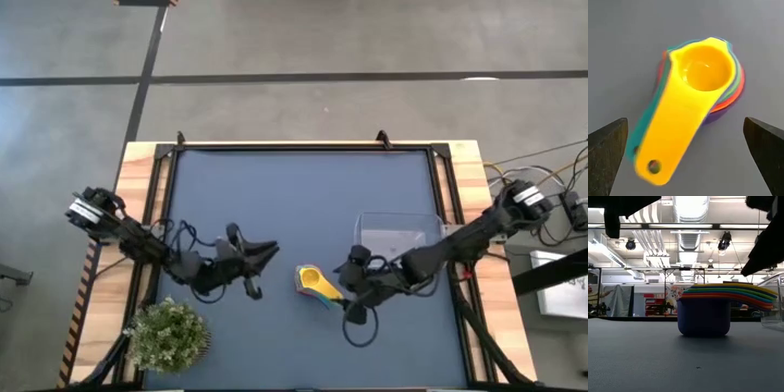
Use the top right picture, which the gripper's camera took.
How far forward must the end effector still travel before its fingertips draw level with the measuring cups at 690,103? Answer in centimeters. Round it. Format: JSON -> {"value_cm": 3}
